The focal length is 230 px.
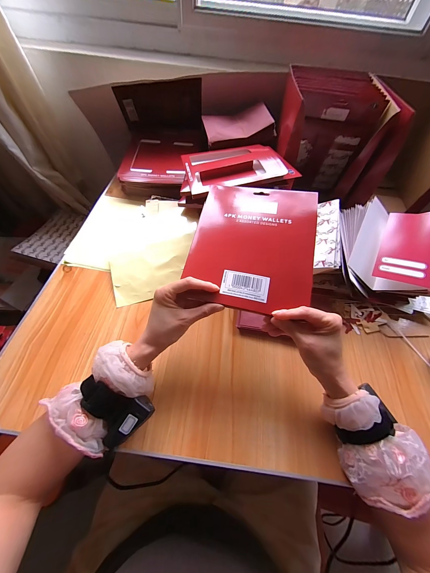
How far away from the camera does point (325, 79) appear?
514 millimetres

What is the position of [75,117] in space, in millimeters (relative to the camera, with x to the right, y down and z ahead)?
(-477, -579, 770)

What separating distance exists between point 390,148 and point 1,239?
1.36 m

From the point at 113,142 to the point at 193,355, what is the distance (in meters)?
0.73

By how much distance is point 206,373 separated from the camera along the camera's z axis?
1.277 feet

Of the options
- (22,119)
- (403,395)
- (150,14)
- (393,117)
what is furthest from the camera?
(22,119)

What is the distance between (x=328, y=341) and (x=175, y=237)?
36.7cm

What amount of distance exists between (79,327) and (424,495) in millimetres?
535

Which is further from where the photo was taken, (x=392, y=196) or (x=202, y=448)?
(x=392, y=196)

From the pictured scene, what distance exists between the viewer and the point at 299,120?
48.0 cm

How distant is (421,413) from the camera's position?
377mm

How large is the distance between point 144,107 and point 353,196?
630mm

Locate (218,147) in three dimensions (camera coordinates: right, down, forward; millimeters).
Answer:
(9, -373, 608)

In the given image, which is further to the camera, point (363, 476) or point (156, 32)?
point (156, 32)

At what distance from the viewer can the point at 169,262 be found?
486mm

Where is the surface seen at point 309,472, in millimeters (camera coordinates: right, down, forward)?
(133, 264, 324)

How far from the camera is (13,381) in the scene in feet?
1.19

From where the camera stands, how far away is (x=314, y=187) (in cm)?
65.3

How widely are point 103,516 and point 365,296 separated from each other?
2.196 ft

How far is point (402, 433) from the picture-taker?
297 millimetres

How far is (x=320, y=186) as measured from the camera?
0.64 m

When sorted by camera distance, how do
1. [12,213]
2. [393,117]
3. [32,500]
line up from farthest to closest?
[12,213]
[393,117]
[32,500]
